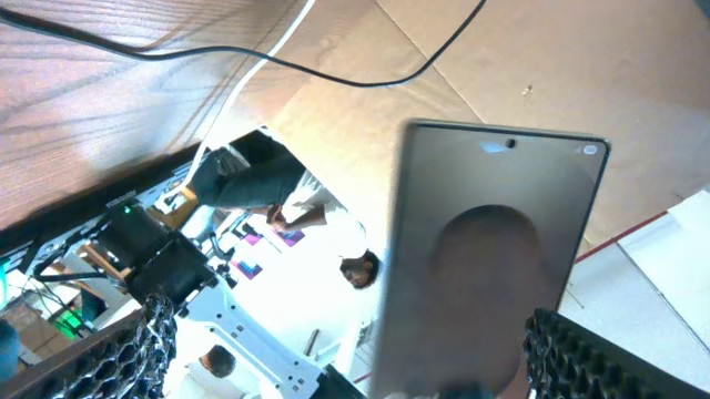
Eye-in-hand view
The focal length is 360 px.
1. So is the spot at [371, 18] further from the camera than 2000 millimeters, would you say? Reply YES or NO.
NO
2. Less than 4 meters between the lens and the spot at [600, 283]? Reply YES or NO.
YES
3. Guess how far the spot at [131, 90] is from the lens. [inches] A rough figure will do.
12 inches
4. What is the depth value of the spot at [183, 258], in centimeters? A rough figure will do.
45 centimeters
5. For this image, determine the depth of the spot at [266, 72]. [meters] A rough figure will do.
0.58 meters
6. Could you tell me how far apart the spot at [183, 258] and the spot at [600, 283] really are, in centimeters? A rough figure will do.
350 centimeters
